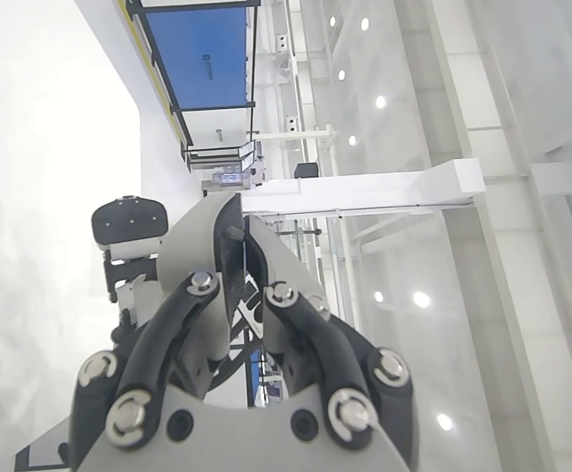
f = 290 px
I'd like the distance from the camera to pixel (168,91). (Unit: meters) 2.350 m
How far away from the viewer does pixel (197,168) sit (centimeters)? 356.2 cm
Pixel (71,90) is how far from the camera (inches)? 13.6 in
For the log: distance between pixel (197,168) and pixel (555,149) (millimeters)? 3537 mm
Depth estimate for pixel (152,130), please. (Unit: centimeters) 224.1 cm
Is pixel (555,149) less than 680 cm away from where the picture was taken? yes
